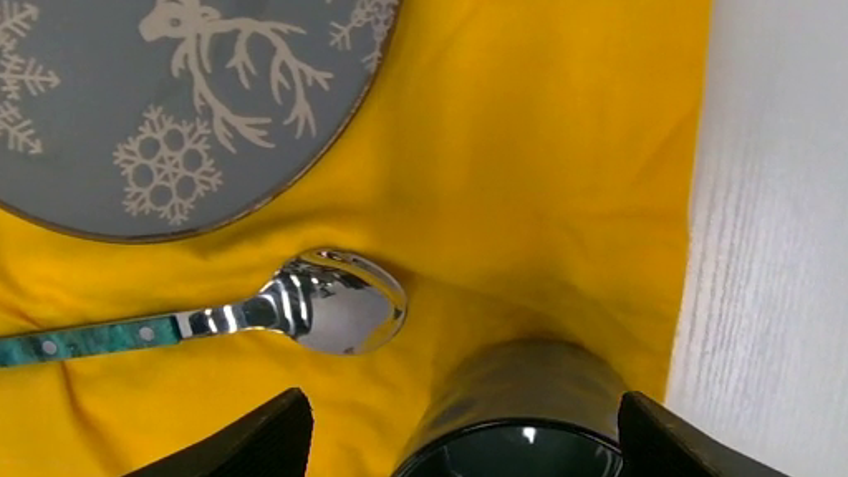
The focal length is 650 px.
### If the gripper closed right now aiming at the green marbled cutlery handle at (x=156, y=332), on which side of the green marbled cutlery handle, from the camera's view, would the gripper close, left or right?
Right.

### For someone facing the lens head-on, which arm, left or right, would have to reach across their body to touch the green marbled cutlery handle?
Left.

### Of left or right, which half of the picture contains the part of the plate at (x=144, y=80)?
Left.

